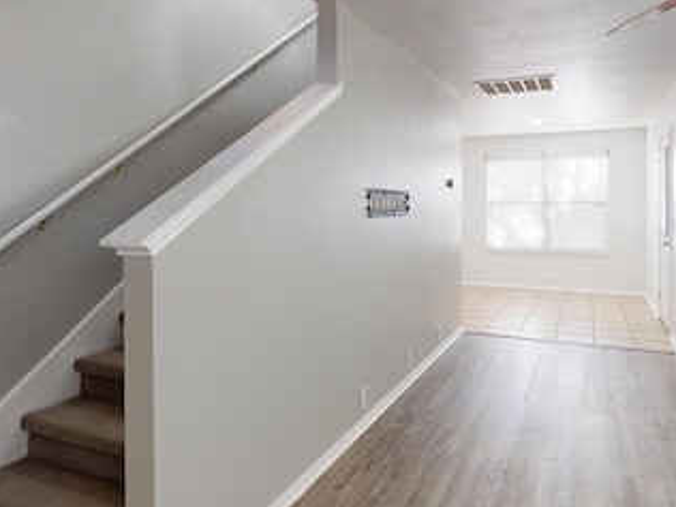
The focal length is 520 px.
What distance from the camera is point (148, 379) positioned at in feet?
5.63

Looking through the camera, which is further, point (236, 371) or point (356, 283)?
point (356, 283)

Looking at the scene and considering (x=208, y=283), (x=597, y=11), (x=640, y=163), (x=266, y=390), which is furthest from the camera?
(x=640, y=163)

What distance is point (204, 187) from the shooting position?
1.91 m

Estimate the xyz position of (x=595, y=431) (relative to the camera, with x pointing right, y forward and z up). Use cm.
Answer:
(158, 315, -107)

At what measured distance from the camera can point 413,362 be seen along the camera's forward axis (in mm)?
4098

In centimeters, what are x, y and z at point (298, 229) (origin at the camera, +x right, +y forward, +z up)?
(-18, 247, 12)

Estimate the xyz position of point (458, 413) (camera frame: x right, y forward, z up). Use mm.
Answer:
(812, 3470, -1044)

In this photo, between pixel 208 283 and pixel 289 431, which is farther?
pixel 289 431

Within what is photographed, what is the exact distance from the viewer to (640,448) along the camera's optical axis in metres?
2.92

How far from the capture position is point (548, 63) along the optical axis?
381 cm

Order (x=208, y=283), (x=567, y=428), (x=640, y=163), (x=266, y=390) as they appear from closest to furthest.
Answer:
(x=208, y=283)
(x=266, y=390)
(x=567, y=428)
(x=640, y=163)

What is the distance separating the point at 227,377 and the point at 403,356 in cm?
203

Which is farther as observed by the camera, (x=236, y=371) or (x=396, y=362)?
(x=396, y=362)

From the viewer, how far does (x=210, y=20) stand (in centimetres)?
337

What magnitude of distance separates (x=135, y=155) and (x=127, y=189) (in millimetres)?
197

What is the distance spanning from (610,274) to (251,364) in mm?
6993

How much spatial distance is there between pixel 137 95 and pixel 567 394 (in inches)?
137

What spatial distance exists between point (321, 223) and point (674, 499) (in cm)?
212

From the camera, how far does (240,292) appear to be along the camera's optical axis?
2099mm

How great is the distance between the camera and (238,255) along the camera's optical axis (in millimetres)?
2077

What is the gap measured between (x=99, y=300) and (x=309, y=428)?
4.23 feet

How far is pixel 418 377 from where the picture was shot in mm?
4142
